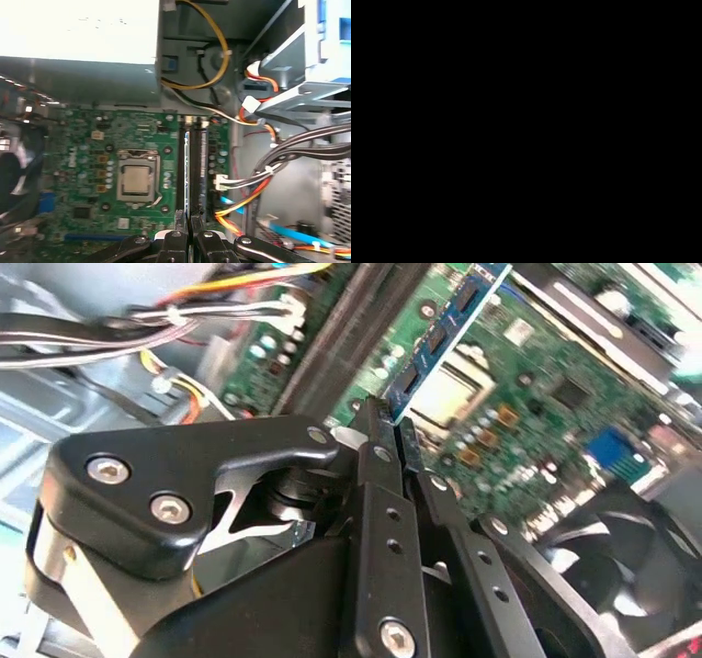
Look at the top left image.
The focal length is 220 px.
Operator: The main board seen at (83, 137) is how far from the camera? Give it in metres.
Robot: Roughly 0.282 metres
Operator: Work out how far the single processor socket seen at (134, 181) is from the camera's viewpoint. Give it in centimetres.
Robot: Roughly 27.4 centimetres
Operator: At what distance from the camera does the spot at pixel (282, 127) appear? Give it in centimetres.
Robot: Roughly 25.2 centimetres
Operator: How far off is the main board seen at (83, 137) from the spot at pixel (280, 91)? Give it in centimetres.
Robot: Roughly 23.9 centimetres
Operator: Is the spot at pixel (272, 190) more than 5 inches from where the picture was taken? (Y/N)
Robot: Y
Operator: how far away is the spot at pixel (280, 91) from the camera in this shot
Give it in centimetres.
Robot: Roughly 21.8 centimetres
